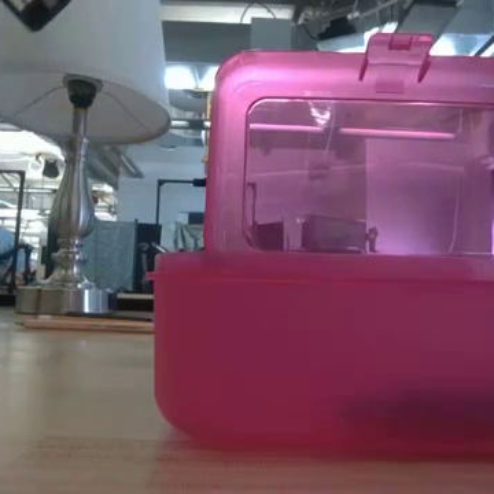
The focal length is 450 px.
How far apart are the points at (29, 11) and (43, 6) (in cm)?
1.2
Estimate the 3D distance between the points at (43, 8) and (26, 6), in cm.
1.3
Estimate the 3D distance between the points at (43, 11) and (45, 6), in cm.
0.5
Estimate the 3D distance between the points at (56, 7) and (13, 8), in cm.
3.3
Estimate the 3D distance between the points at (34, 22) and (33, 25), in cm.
0.2
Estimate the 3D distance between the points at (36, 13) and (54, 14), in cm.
1.3
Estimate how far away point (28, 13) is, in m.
0.339
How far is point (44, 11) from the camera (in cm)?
33.6
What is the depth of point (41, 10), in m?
0.337
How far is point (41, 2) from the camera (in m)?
0.338
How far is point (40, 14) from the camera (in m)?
0.336
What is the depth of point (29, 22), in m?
0.330
